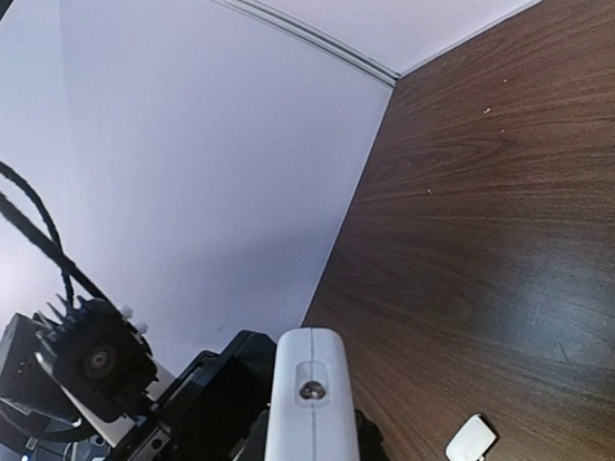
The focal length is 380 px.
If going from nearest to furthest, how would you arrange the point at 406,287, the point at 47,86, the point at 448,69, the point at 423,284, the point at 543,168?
1. the point at 543,168
2. the point at 423,284
3. the point at 406,287
4. the point at 448,69
5. the point at 47,86

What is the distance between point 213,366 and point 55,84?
0.77m

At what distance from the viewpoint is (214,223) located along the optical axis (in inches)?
29.67

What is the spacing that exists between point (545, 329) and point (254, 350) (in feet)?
0.78

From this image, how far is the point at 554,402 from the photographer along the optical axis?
0.735ft

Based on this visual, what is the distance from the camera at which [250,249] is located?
0.78 m

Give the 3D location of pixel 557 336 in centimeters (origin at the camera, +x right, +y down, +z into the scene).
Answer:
(19.9, 8.5, 24.7)

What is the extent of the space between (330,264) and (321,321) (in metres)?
0.12

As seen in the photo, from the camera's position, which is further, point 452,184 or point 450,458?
point 452,184

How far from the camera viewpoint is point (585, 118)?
0.28 metres

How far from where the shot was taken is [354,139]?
32.73 inches

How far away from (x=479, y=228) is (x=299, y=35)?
2.035 feet

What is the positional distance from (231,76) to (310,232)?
377 mm

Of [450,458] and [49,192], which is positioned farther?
[49,192]

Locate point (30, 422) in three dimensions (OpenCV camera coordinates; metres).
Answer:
(-0.179, 0.126, 0.178)

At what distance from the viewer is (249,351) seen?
176 millimetres

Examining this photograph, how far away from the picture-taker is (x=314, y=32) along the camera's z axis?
778 millimetres

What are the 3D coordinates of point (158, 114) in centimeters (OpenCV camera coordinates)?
(-30.4, -23.8, 70.9)

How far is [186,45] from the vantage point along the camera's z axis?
28.15 inches

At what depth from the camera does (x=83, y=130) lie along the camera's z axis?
664 mm

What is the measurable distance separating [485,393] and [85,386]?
31.1 centimetres

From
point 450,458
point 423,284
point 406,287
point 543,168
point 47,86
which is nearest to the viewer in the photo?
point 450,458

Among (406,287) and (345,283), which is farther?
(345,283)
